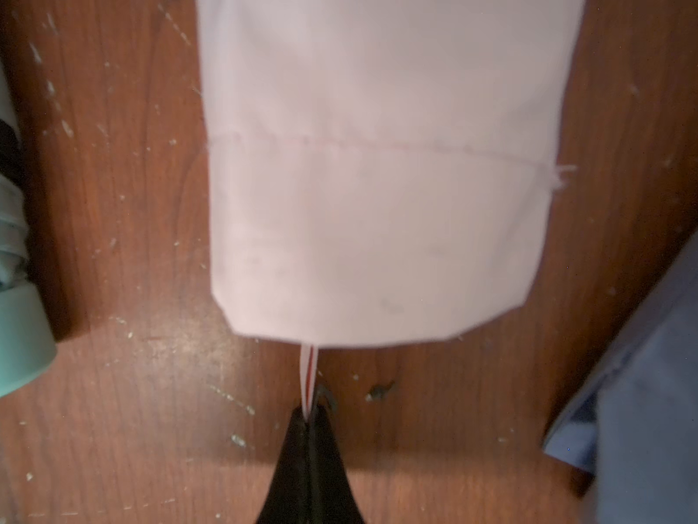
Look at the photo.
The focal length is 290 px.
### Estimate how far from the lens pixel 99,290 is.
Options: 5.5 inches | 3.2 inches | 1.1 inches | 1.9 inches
3.2 inches

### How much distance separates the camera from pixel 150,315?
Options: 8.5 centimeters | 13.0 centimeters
8.5 centimeters

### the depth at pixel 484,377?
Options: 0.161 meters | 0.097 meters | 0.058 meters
0.097 meters

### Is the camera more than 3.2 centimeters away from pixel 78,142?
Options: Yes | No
Yes

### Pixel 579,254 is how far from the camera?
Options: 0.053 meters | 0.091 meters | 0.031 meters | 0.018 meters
0.091 meters

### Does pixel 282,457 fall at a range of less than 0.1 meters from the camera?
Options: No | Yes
Yes

